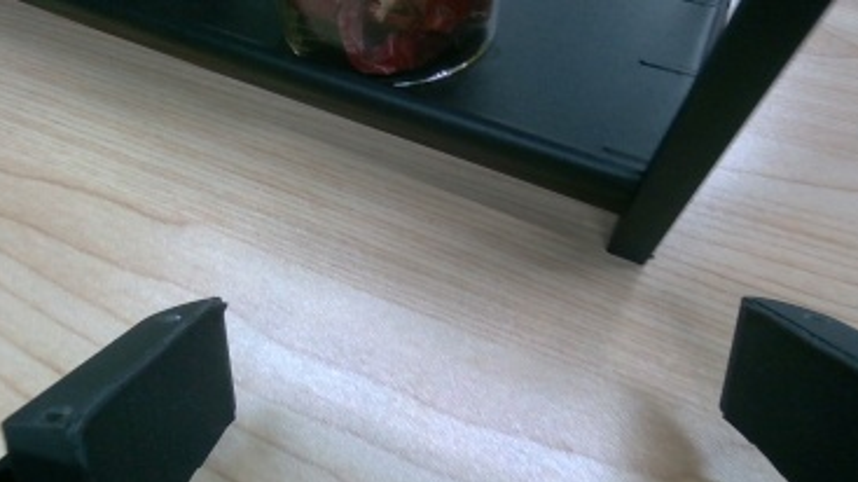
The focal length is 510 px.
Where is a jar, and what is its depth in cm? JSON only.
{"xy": [407, 40], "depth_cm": 13.3}
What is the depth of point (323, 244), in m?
0.12
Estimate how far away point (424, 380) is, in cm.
10.8
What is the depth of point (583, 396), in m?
0.11
